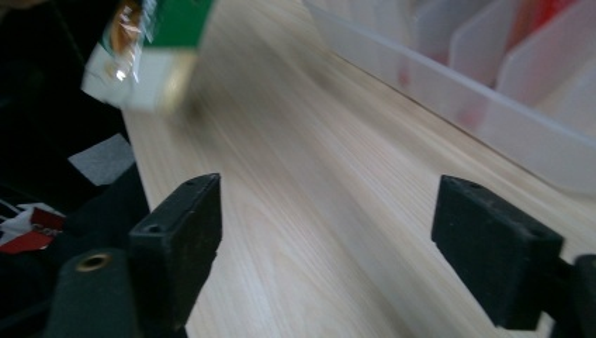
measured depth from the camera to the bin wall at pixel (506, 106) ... 124mm.
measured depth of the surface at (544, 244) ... 60mm.
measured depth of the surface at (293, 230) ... 189mm.
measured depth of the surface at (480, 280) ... 75mm.
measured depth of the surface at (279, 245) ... 187mm.
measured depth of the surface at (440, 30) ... 168mm.
